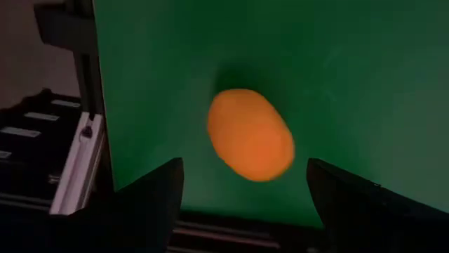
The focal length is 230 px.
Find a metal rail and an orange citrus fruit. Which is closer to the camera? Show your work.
Metal rail: at (74, 172), depth ≈ 21.0 cm
Orange citrus fruit: at (250, 133), depth ≈ 14.7 cm
Depths: 14.7 < 21.0
Closer to the camera: orange citrus fruit
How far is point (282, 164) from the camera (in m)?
0.161
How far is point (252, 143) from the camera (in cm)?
15.0
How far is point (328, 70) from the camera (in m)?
0.174
